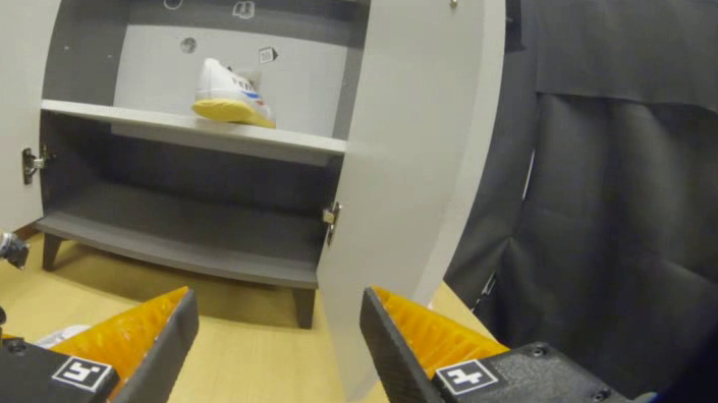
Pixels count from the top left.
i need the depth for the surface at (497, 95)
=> The camera is 5.6 in from the surface at (497, 95).
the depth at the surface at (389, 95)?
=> It's about 10.5 in away.
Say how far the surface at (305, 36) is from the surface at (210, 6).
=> Roughly 8.5 in in a straight line.
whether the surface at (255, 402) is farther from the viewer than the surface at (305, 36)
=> no
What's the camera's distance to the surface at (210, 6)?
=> 19.7 in.
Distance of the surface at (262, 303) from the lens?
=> Estimated at 19.6 in.
